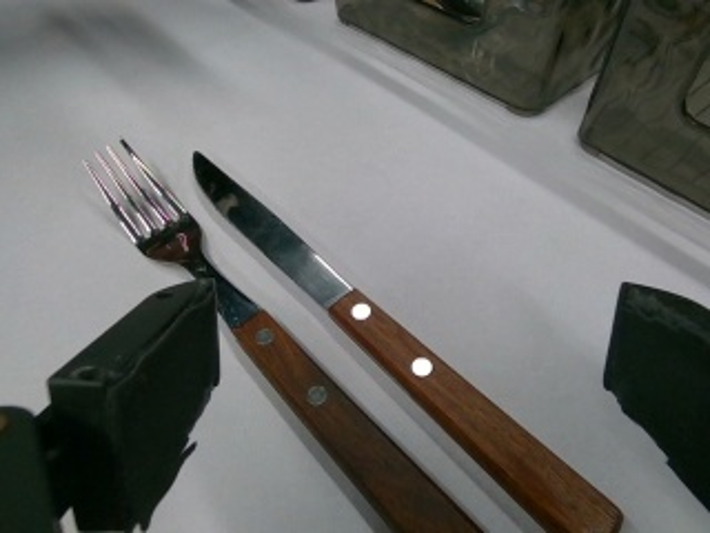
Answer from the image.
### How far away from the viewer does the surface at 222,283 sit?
17.1 centimetres.

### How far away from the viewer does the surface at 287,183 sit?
20.6 centimetres.

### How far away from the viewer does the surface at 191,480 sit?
13.3 centimetres.

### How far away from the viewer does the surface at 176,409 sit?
7.1 centimetres.

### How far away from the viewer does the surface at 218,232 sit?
19.1 centimetres.

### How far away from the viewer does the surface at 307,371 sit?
14.2 centimetres.

